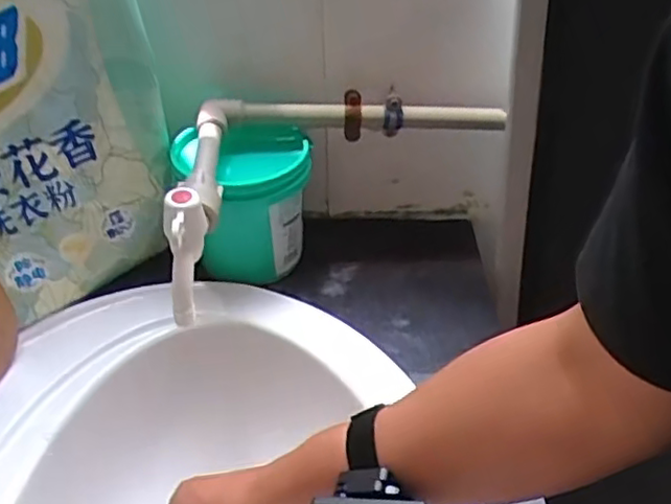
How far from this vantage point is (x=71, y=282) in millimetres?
641

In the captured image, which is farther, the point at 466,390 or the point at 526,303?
the point at 526,303

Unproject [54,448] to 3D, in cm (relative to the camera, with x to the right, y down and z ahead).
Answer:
(-22.2, 15.5, 55.1)

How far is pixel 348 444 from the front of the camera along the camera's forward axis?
445 millimetres

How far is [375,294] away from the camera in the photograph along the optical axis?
0.68 meters

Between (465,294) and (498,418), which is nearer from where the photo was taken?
(498,418)

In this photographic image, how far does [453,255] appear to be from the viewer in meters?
0.74

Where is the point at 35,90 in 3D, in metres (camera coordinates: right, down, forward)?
(-0.256, -0.137, 0.592)

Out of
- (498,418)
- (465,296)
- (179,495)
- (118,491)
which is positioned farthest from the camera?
(465,296)

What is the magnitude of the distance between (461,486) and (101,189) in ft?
1.36

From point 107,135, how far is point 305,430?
316 mm

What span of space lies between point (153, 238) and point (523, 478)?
1.426ft

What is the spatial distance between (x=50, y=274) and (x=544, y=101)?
1.542 ft

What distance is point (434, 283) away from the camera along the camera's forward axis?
69.9 cm

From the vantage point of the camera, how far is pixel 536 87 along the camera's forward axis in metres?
0.62

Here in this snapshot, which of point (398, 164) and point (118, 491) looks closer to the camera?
point (118, 491)

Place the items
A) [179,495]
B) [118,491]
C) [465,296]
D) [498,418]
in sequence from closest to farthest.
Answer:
[498,418] < [179,495] < [118,491] < [465,296]

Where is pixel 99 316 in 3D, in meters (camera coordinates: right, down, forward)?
(-0.215, 0.059, 0.635)

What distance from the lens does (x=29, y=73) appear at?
22.91 inches

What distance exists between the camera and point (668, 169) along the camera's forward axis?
273 millimetres

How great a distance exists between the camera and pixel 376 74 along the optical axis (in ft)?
2.48

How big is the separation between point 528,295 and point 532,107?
0.626 ft

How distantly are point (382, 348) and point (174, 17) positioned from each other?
386mm
